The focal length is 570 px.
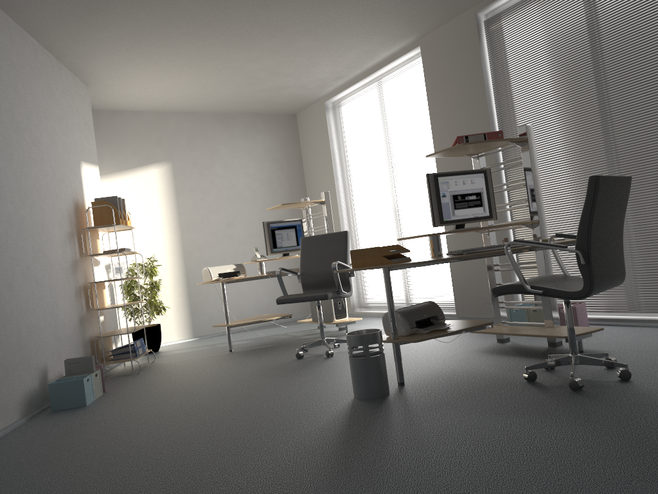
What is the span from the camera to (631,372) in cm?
306

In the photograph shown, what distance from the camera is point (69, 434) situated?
3.30m

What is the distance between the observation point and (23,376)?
3899 mm

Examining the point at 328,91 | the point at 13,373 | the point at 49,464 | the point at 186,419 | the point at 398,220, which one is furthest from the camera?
the point at 328,91

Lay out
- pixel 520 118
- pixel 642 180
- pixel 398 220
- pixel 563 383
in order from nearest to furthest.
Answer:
pixel 563 383, pixel 642 180, pixel 520 118, pixel 398 220

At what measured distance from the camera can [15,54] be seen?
14.6 feet

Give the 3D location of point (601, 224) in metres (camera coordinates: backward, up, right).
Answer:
(-2.86, 0.11, 1.37)

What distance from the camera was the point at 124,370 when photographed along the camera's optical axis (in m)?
5.48

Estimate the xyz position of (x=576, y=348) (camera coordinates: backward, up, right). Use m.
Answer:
(-3.09, -0.55, 1.34)

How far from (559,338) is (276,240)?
3.28 m

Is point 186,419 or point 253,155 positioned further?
point 253,155

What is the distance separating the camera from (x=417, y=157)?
6.35m

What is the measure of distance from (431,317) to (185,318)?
172 inches

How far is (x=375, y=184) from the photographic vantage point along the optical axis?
7276 mm

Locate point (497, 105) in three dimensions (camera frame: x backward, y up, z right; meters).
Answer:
(-5.35, 1.33, 1.58)

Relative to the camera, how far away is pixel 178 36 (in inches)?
204

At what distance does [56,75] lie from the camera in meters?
5.26

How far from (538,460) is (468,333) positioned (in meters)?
3.02

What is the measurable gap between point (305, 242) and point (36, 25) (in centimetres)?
286

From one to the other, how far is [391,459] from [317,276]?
3035 mm

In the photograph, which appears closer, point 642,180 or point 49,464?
point 49,464

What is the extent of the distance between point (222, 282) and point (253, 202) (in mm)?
2479

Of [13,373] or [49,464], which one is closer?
[49,464]
